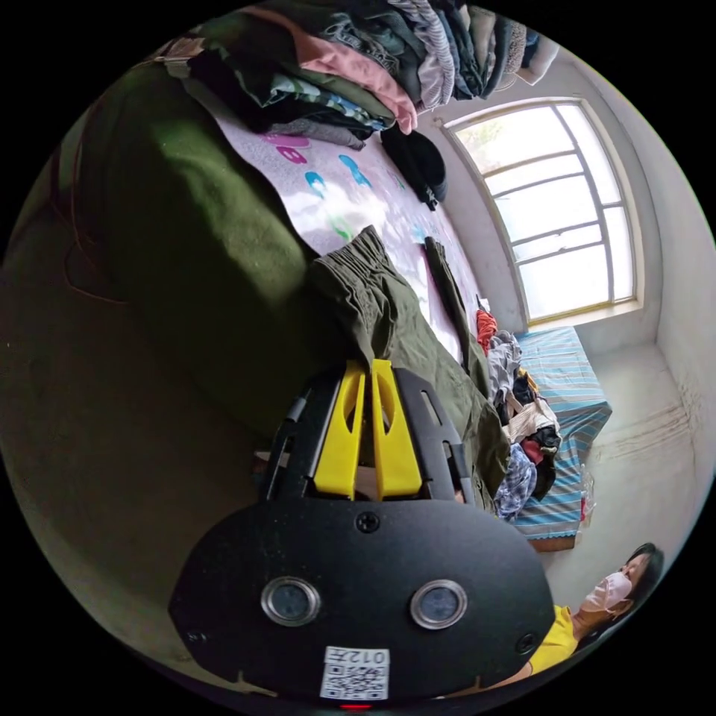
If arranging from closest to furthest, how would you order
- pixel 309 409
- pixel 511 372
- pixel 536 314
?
pixel 309 409
pixel 511 372
pixel 536 314

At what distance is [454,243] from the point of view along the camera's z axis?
132.6 centimetres

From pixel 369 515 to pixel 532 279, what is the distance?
10.015ft

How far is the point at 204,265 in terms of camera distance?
0.128 metres

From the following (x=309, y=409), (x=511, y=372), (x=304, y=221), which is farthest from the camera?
(x=511, y=372)

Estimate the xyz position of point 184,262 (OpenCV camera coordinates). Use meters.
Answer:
(-0.141, -0.082, 0.123)

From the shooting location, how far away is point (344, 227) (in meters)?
0.240

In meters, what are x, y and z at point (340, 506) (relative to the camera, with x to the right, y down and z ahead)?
(-0.005, 0.040, 0.051)

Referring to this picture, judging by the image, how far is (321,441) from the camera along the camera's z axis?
2.96 inches

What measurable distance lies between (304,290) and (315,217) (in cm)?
10.1

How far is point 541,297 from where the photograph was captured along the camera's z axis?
2028 millimetres

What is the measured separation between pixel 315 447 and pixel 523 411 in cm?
149.1

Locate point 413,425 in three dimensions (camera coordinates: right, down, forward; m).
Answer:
(0.022, 0.025, 0.082)

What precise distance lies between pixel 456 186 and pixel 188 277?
245.6 cm

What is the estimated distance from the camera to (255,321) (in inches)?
6.23

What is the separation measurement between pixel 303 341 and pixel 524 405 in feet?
4.919

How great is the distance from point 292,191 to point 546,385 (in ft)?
7.461

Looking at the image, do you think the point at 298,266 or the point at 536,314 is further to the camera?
the point at 536,314

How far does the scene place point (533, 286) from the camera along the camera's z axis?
2001 millimetres

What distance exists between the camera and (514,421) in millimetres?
1051

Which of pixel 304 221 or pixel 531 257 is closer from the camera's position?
pixel 304 221

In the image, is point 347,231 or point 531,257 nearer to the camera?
point 347,231

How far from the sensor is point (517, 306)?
6.748ft
